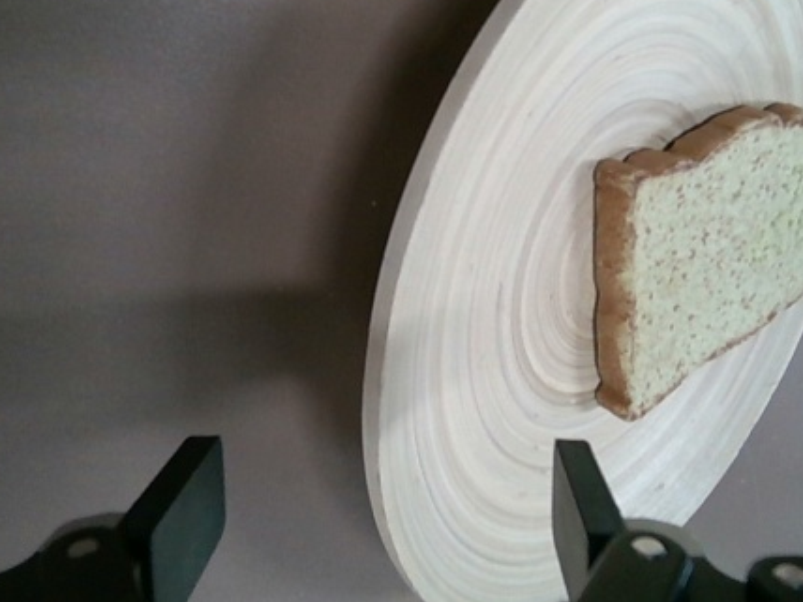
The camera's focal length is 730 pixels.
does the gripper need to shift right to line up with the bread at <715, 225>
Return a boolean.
True
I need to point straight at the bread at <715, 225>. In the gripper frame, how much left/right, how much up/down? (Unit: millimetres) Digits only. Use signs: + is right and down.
(131, -47)
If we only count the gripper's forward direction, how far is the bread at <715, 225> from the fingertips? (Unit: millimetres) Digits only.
149
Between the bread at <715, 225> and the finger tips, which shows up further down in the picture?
The finger tips
